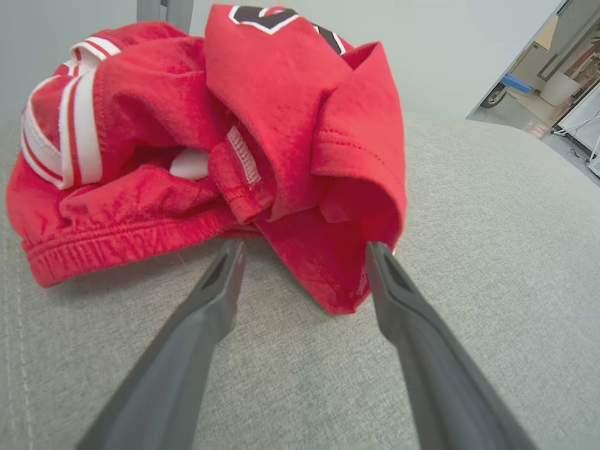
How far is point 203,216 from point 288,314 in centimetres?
7.1

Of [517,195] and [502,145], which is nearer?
[517,195]

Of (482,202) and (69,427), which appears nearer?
(69,427)

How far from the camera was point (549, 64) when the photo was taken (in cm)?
325.4

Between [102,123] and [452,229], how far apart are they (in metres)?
0.28

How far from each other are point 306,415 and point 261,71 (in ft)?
0.52

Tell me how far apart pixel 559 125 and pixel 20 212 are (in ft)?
11.95

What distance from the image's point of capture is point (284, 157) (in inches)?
4.90

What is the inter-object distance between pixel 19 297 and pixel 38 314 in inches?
0.77

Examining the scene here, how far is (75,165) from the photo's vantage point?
0.14 m

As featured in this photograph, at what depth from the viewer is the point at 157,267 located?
16.7cm

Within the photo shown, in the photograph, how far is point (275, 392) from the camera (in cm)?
14.5

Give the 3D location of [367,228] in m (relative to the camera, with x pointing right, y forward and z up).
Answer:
(0.031, 0.141, -0.002)

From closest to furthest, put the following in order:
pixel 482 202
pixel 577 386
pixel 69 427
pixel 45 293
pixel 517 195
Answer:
pixel 69 427 < pixel 45 293 < pixel 577 386 < pixel 482 202 < pixel 517 195

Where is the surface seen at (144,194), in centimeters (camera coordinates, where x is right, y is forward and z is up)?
(-7.0, 13.6, 1.4)

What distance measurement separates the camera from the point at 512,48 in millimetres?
850

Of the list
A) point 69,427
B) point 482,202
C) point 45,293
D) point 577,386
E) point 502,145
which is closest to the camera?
point 69,427

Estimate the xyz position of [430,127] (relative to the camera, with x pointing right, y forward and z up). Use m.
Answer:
(0.196, 0.459, 0.147)

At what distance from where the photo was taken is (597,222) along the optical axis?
0.46 meters

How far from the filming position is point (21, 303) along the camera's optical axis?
15.3 centimetres

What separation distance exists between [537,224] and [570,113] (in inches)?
126.15

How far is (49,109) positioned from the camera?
13.8 centimetres

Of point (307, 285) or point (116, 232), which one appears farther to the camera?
point (307, 285)
